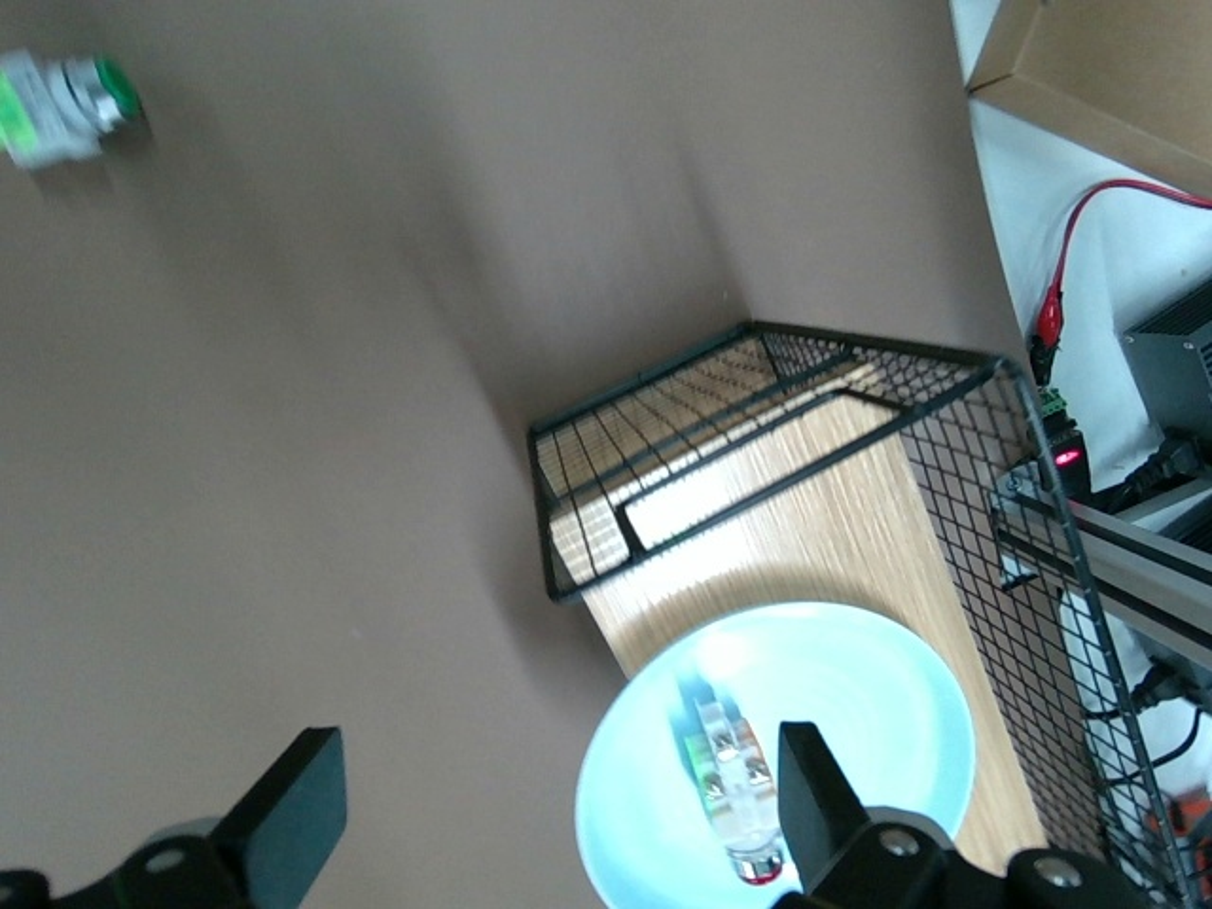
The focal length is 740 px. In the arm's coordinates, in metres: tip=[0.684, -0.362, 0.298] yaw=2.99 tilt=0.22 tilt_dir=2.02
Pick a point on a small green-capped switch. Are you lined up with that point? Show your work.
Small green-capped switch: pixel (57, 105)
Going straight down, the gripper lands at: (545, 550)
Error right in the image ≈ -0.224 m
Error up in the image ≈ 0.184 m
Image right, in the arm's axes = (cos(yaw), sin(yaw)) = (cos(2.99), sin(2.99)) = (-0.989, 0.151)
Image up, in the arm's axes = (-sin(yaw), cos(yaw)) = (-0.151, -0.989)
Move = error right · image right + error up · image up = -0.224 · (-0.989, 0.151) + 0.184 · (-0.151, -0.989) = (0.194, -0.216) m
Goal = tip + move = (0.684, -0.362) + (0.194, -0.216) = (0.878, -0.578) m
Length of the move = √(0.194² + (-0.216)²) = 0.290 m
Lined up (within 0.02 m)? 0.290 ≥ 0.02, so no
